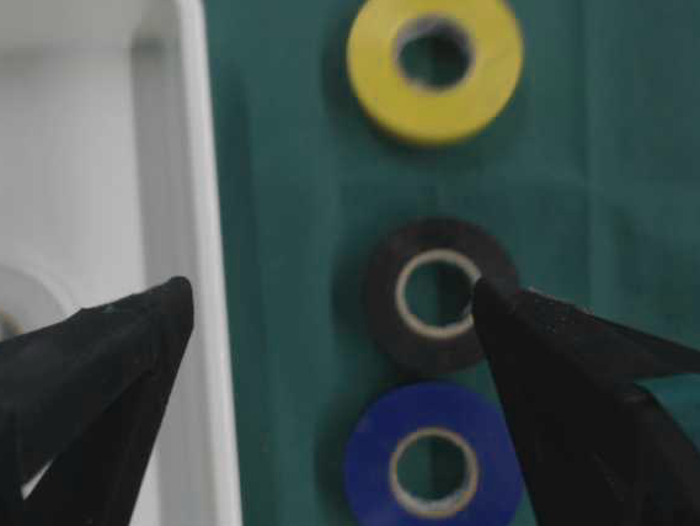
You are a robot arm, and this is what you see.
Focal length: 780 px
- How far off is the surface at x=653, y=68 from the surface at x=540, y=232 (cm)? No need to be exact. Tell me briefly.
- Going straight from the surface at x=540, y=232 to the surface at x=653, y=68 covers 9 centimeters.
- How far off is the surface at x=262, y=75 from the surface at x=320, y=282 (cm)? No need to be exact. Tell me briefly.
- Going straight from the surface at x=320, y=282 to the surface at x=262, y=75 covers 10 centimeters.
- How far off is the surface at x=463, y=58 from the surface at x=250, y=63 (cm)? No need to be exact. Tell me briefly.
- Going straight from the surface at x=250, y=63 to the surface at x=463, y=58 covers 10 centimeters.
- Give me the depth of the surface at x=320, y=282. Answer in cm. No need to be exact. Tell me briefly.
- Looking through the camera, the surface at x=320, y=282 is about 35 centimeters away.
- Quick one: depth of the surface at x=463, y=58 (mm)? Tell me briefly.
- The surface at x=463, y=58 sits 346 millimeters from the camera.
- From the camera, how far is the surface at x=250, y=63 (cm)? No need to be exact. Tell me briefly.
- From where the picture was taken, the surface at x=250, y=63 is about 36 centimeters away.
